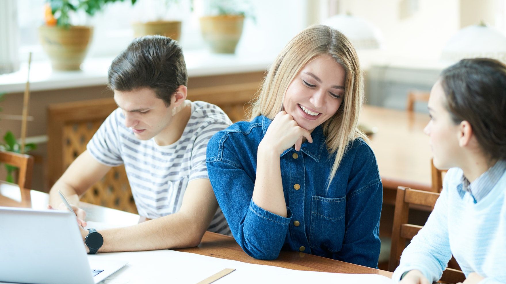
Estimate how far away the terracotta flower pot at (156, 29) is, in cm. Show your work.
Endpoints: (133, 29), (181, 30)
Actual size ≈ 19.0 cm
Size in the image = √((181 - 133)² + (30 - 29)²) = 48 px
Focal length ≈ 1390 px
Distance = focal length × actual size / size in the image = 1390 × 19.0 / 48 = 550.2 cm
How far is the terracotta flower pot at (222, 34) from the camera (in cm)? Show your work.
Endpoints: (200, 25), (243, 25)
Actual size ≈ 19.2 cm
Size in the image = 243 - 200 = 43 px
Distance = focal length × actual size / size in the image = 1390 × 19.2 / 43 = 620.7 cm
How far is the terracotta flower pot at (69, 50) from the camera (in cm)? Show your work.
Endpoints: (39, 36), (92, 36)
Actual size ≈ 19.2 cm
Size in the image = 92 - 39 = 53 px
Distance = focal length × actual size / size in the image = 1390 × 19.2 / 53 = 503.5 cm
